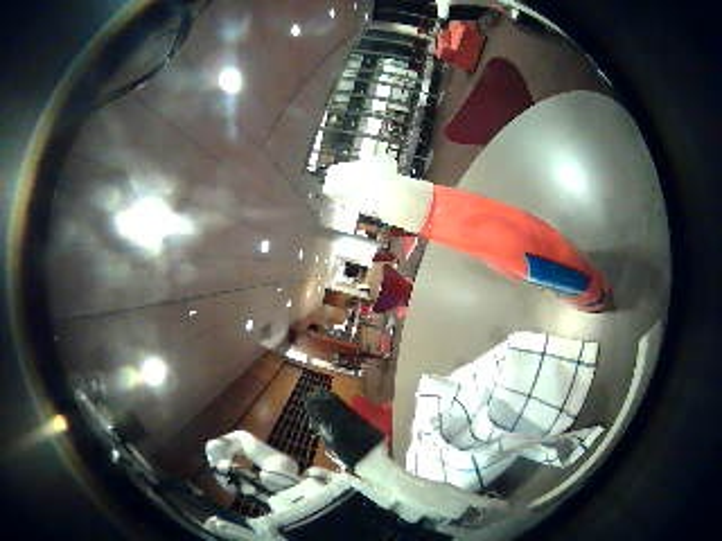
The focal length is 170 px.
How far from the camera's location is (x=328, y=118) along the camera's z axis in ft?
13.731

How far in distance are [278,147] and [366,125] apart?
302.6 cm

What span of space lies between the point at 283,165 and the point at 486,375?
168.22 inches

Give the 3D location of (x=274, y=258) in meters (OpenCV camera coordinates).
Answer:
(-2.045, -0.195, 3.912)

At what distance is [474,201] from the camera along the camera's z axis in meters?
0.080

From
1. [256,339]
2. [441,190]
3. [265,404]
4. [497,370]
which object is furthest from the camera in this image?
[256,339]

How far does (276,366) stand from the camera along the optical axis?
12.804 feet

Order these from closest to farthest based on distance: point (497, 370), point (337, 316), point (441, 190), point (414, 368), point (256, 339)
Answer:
point (441, 190) → point (497, 370) → point (414, 368) → point (256, 339) → point (337, 316)

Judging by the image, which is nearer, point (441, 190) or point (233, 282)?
point (441, 190)

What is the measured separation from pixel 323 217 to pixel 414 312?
6028mm

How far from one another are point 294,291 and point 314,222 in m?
2.490

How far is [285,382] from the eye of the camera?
3470 millimetres

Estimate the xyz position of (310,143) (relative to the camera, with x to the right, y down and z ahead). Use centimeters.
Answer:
(-130.6, -335.4, 393.4)

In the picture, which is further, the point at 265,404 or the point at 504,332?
the point at 265,404

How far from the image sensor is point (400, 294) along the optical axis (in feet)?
5.240

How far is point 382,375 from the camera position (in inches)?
106.62

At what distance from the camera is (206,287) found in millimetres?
2046

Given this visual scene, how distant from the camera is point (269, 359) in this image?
4.077m

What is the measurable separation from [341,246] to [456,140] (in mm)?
5946

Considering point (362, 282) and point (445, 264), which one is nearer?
point (445, 264)

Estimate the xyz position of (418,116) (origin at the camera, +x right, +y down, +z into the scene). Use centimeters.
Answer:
(155.4, -387.6, 333.6)

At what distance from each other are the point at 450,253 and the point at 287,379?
184.22 inches

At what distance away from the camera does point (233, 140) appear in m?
1.792
